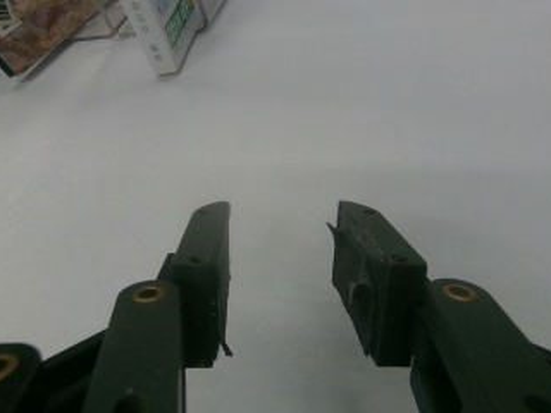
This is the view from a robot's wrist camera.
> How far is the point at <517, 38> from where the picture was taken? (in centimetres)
18.5cm.
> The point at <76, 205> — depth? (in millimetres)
183mm.
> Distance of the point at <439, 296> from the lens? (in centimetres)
7.1cm.
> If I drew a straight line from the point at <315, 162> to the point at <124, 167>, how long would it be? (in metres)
0.100m.
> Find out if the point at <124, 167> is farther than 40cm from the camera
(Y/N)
N.
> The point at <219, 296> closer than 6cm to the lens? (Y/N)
N.
